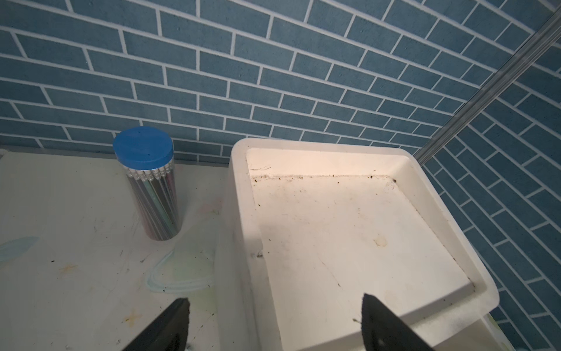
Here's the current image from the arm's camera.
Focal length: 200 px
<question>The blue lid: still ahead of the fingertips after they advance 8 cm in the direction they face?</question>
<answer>Yes</answer>
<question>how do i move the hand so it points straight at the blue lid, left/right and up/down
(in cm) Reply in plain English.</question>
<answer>The in-plane displacement between the gripper axis and the blue lid amounts to 17.1 cm to the left and 1.7 cm up.</answer>
